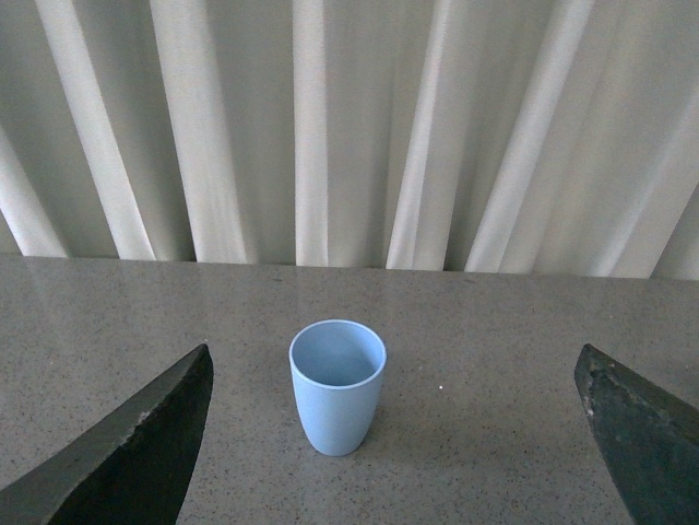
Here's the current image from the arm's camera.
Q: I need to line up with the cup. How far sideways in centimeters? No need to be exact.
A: left 2 centimeters
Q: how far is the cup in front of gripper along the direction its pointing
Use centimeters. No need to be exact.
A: about 23 centimeters
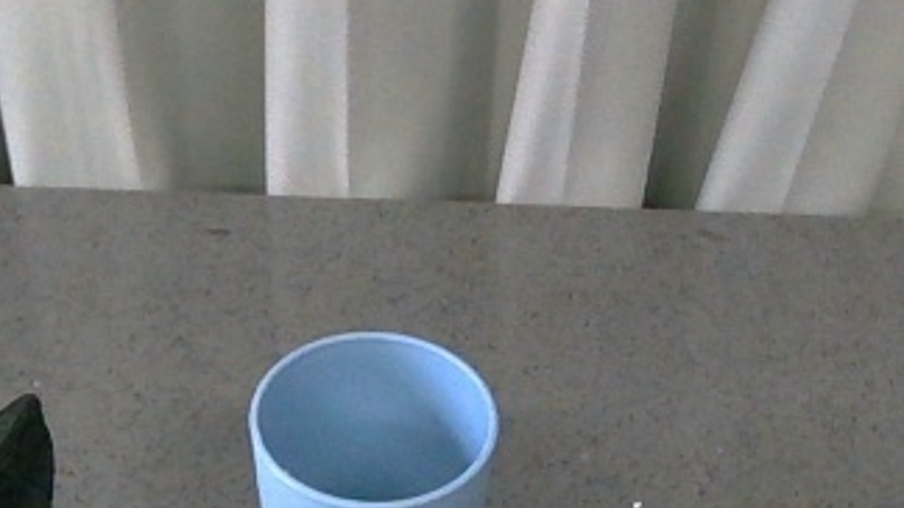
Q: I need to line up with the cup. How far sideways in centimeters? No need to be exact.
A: left 2 centimeters
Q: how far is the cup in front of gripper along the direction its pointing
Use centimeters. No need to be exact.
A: about 23 centimeters
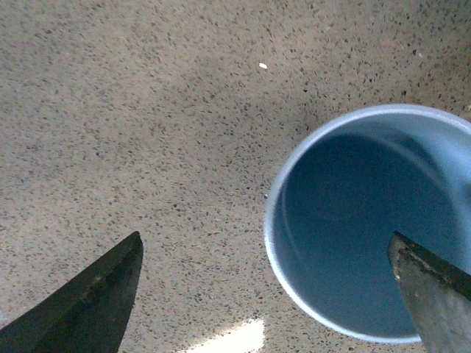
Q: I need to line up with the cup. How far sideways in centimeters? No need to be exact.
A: right 7 centimeters
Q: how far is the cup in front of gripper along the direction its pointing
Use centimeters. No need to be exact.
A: about 8 centimeters
